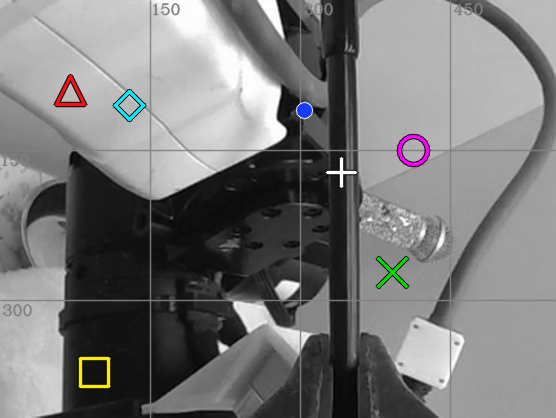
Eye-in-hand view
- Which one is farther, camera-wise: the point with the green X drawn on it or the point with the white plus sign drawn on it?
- The point with the green X drawn on it.
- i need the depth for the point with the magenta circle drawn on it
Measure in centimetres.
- 68.9cm.
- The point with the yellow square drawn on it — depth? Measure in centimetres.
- 20.9cm.
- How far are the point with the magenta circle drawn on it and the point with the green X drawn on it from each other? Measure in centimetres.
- 14.3cm.
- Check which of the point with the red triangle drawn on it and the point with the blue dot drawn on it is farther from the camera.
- The point with the blue dot drawn on it.
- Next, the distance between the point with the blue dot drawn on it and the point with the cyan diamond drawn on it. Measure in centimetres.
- 4.5cm.
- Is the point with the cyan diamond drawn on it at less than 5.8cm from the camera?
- No.
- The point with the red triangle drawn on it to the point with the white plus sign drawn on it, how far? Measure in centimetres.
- 6.1cm.
